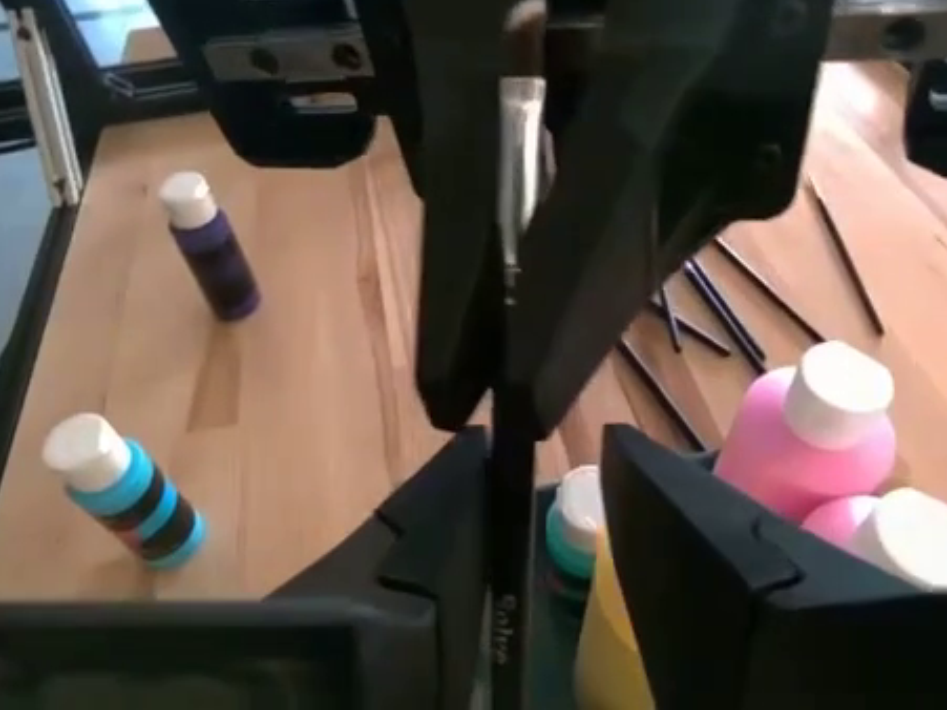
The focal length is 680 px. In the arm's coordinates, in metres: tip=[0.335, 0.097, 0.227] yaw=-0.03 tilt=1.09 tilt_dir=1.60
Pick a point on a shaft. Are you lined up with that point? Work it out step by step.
Shaft: at (521, 131)
Where the gripper would land, going straight down: (558, 446)
Offset right in the picture: about -0.003 m
Offset up in the picture: about 0.024 m
Picture right, in the arm's axes = (cos(yaw), sin(yaw)) = (cos(-0.03), sin(-0.03)) = (1.000, -0.030)
Picture up, in the arm's axes = (-sin(yaw), cos(yaw)) = (0.030, 1.000)
Move = offset right * picture right + offset up * picture up = -0.003 * (1.000, -0.030) + 0.024 * (0.030, 1.000) = (-0.002, 0.024) m
New position = tip + move = (0.335, 0.097) + (-0.002, 0.024) = (0.333, 0.121) m
Distance to move = sqrt((-0.002)^2 + 0.024^2) = 0.024 m
Lined up (within 0.02 m)? 0.024 >= 0.02, so no
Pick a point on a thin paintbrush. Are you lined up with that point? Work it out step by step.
Thin paintbrush: at (511, 564)
Where the gripper would land, going straight down: (558, 446)
Offset right in the picture: about -0.007 m
Offset up in the picture: about -0.021 m
Picture right, in the arm's axes = (cos(yaw), sin(yaw)) = (cos(-0.03), sin(-0.03)) = (1.000, -0.030)
Picture up, in the arm's axes = (-sin(yaw), cos(yaw)) = (0.030, 1.000)
Move = offset right * picture right + offset up * picture up = -0.007 * (1.000, -0.030) + (-0.021) * (0.030, 1.000) = (-0.008, -0.021) m
New position = tip + move = (0.335, 0.097) + (-0.008, -0.021) = (0.327, 0.076) m
Distance to move = sqrt((-0.008)^2 + (-0.021)^2) = 0.022 m
Lined up (within 0.02 m)? 0.022 >= 0.02, so no
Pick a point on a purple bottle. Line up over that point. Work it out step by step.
Purple bottle: at (217, 251)
Where the gripper would land, going straight down: (558, 446)
Offset right in the picture: about -0.196 m
Offset up in the picture: about 0.250 m
Picture right, in the arm's axes = (cos(yaw), sin(yaw)) = (cos(-0.03), sin(-0.03)) = (1.000, -0.030)
Picture up, in the arm's axes = (-sin(yaw), cos(yaw)) = (0.030, 1.000)
Move = offset right * picture right + offset up * picture up = -0.196 * (1.000, -0.030) + 0.250 * (0.030, 1.000) = (-0.189, 0.256) m
New position = tip + move = (0.335, 0.097) + (-0.189, 0.256) = (0.146, 0.353) m
Distance to move = sqrt((-0.189)^2 + 0.256^2) = 0.318 m
Lined up before moving (within 0.02 m)? 0.318 >= 0.02, so no
